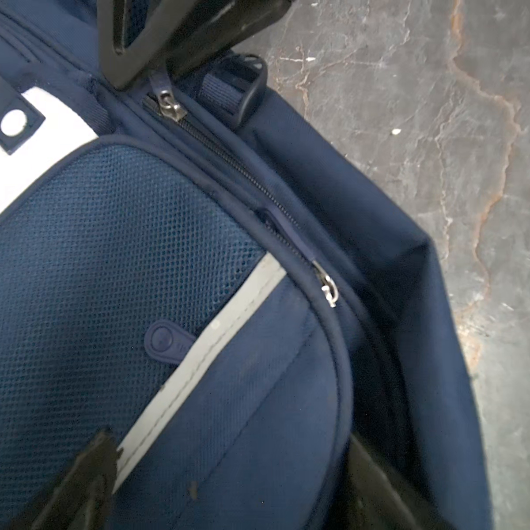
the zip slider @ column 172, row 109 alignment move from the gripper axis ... 0.9 in to the left; 3.5 in up
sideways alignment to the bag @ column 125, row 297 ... 1.4 in to the left
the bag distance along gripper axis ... 1.3 in
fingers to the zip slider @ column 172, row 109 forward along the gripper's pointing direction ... 3.7 in
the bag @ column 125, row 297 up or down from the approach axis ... up
